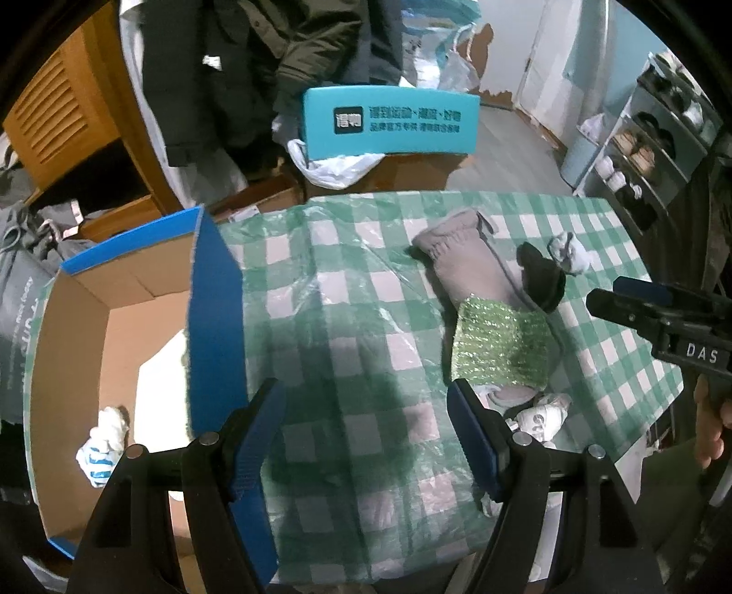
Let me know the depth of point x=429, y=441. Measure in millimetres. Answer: 223
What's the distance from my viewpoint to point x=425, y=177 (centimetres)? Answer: 57.1
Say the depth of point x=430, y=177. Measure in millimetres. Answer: 576
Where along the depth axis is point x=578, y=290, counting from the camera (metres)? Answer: 0.313
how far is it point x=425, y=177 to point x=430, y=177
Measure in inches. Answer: 0.6
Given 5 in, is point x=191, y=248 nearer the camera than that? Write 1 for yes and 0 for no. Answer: 0
